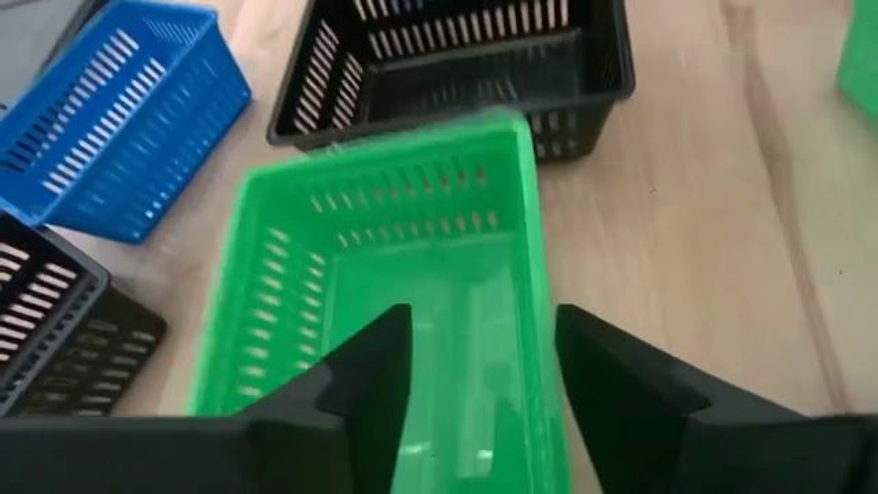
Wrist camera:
Compute the distance along the gripper's forward axis from the finger tips to the basket at (398, 235). No need to be exact. Use a full sentence.
The gripper's remaining advance to be level with the basket at (398, 235) is 0.10 meters.
How far do the fingertips need to slide left or right to match up with the basket at (398, 235)? No need to be exact. Use a full sentence.
To be in line with the basket at (398, 235), the fingertips should slide 0.03 meters to the left.
